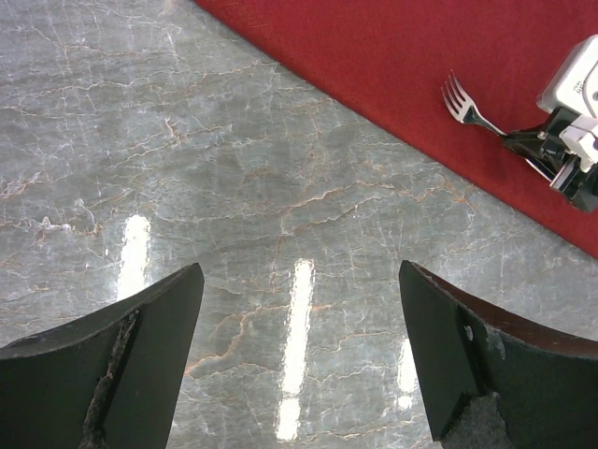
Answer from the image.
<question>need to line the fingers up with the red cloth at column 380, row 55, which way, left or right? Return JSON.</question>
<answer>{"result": "right"}</answer>
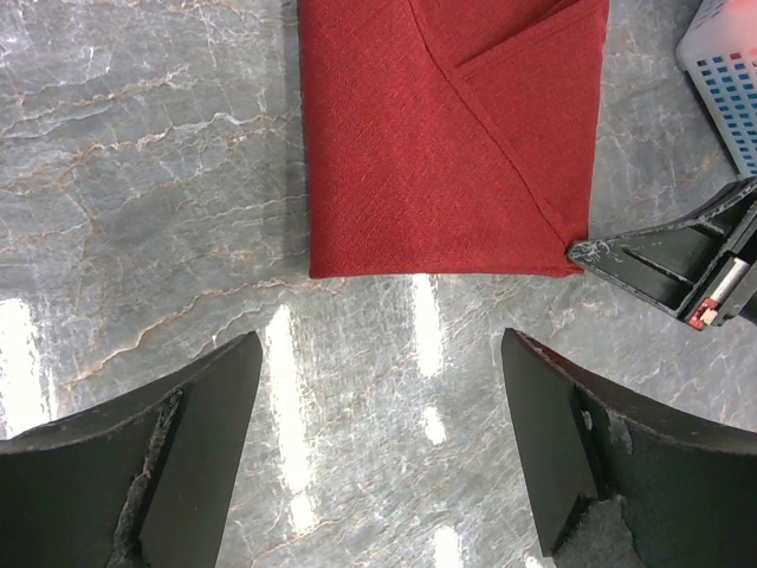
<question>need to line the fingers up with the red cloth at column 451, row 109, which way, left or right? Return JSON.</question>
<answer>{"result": "right"}</answer>
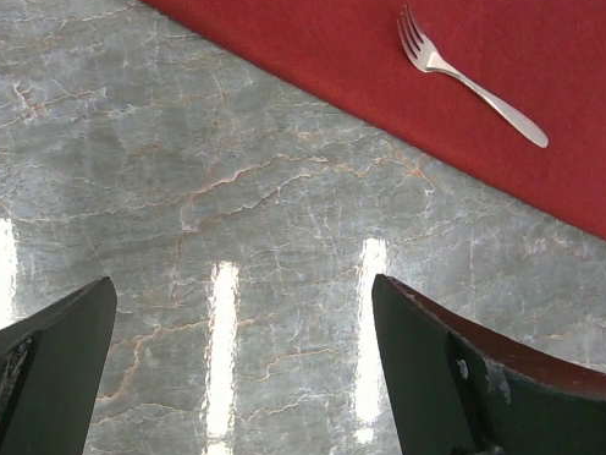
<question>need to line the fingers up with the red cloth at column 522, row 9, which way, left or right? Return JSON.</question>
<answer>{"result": "right"}</answer>
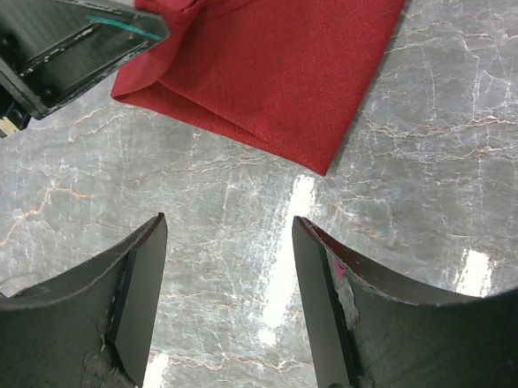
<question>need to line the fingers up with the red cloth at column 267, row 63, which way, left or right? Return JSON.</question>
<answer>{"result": "right"}</answer>
